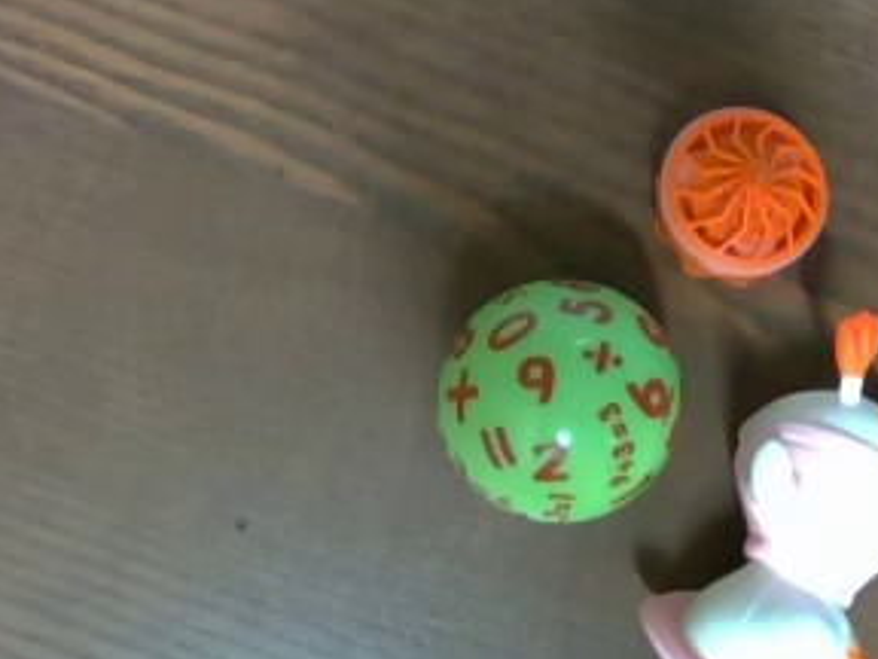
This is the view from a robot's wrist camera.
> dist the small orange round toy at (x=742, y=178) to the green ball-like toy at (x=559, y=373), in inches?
3.8 in.
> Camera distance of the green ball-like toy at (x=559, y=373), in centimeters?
24.2 cm.
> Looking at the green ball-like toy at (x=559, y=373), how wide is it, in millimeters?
61 mm.
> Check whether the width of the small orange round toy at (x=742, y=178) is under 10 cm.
Yes.
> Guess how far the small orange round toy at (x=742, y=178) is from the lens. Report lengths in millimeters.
297 mm.
